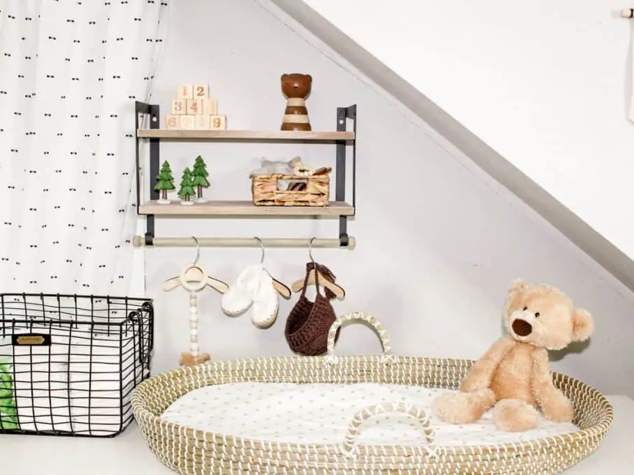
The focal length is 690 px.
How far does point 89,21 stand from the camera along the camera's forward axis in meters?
1.84

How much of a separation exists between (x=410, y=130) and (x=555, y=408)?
2.81ft

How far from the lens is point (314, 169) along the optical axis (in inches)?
72.1

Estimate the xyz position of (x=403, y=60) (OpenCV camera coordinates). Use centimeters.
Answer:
(18, -38, 147)

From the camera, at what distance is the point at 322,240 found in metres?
1.98

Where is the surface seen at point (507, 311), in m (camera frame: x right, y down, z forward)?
(0.48, 0.19, 1.73)

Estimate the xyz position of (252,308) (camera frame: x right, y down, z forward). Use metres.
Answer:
(-0.18, 0.19, 1.90)

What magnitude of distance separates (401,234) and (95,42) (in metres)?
1.00

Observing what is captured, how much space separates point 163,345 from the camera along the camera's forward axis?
6.71ft

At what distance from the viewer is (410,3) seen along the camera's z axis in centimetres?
146

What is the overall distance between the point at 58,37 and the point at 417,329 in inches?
51.2

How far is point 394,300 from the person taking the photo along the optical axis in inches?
80.9

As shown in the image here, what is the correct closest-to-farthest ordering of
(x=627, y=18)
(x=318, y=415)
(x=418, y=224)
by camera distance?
(x=627, y=18) → (x=318, y=415) → (x=418, y=224)

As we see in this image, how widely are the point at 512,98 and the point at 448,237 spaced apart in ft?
2.13

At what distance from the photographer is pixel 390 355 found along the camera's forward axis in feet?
6.18

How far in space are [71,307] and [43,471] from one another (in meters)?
0.54

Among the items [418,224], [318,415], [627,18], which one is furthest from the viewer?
[418,224]

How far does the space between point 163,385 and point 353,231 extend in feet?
2.28

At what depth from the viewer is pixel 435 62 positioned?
147 cm

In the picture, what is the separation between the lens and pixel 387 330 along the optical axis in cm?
207

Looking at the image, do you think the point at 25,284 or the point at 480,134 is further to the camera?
the point at 25,284

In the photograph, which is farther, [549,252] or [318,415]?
[549,252]

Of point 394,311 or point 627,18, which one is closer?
point 627,18
